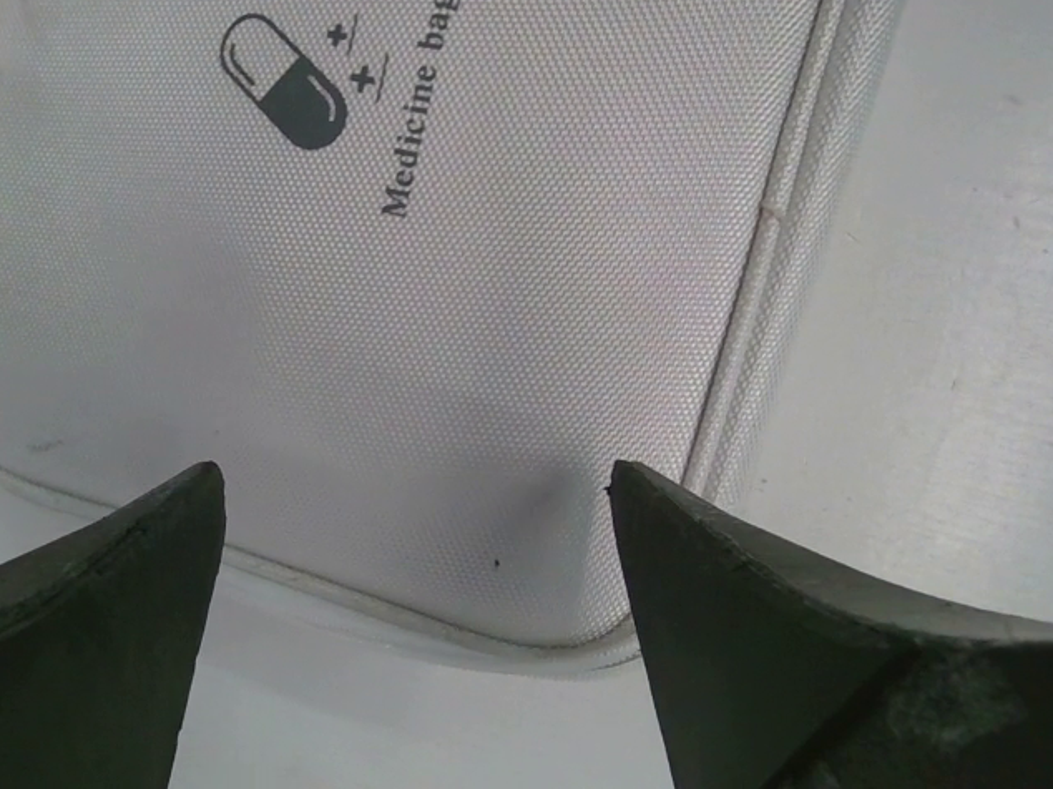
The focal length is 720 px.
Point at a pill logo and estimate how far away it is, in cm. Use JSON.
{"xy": [278, 75], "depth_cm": 17.4}
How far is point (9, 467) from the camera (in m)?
0.210
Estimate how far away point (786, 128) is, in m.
0.150
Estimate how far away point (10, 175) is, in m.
0.199
